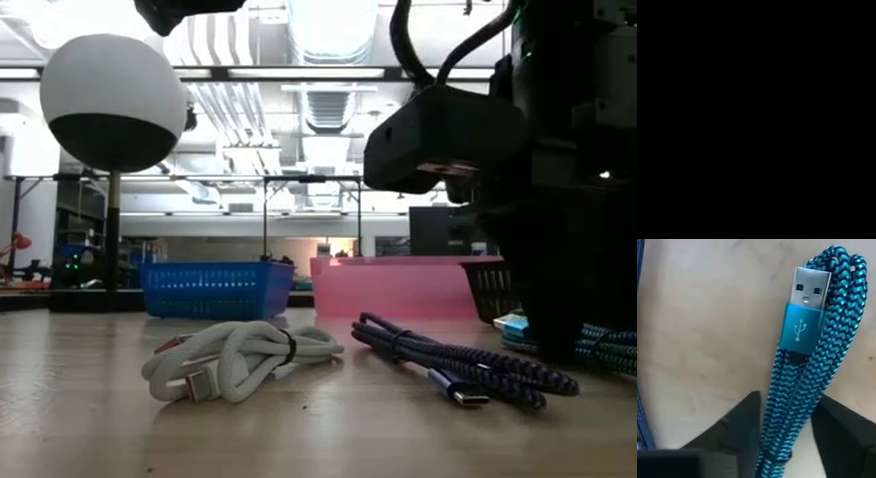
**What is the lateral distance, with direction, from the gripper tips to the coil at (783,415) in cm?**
Left: 0.5 centimetres

